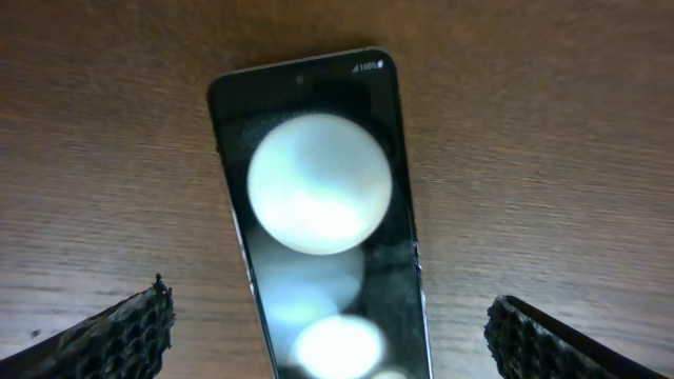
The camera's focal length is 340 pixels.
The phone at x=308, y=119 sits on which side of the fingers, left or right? left
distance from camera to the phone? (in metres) 0.136
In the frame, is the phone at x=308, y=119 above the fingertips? yes
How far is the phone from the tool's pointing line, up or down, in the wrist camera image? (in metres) 0.038 up
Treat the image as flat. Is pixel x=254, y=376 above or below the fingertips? below
